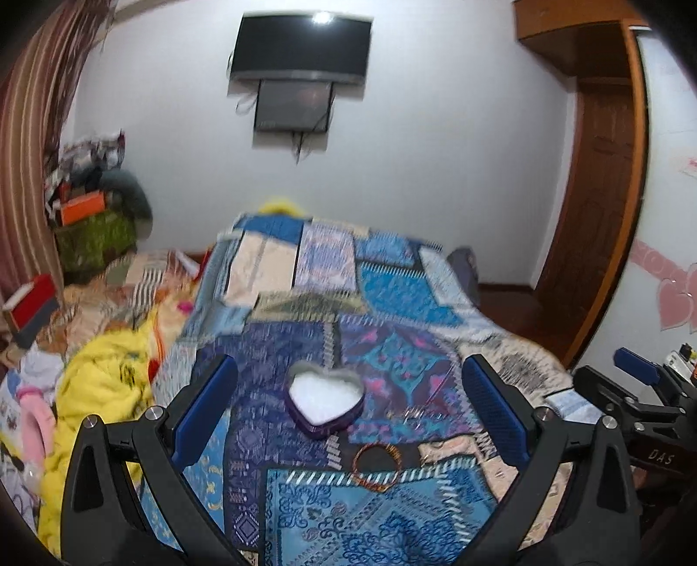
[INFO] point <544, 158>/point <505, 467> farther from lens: point <544, 158>
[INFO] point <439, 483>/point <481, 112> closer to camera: point <439, 483>
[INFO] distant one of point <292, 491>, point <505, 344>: point <505, 344>
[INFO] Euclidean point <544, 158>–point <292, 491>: 235.3 centimeters
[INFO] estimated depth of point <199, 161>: 127.1 centimeters
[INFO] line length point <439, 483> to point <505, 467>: 9.5 centimeters
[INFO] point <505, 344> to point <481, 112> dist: 160.4 centimeters
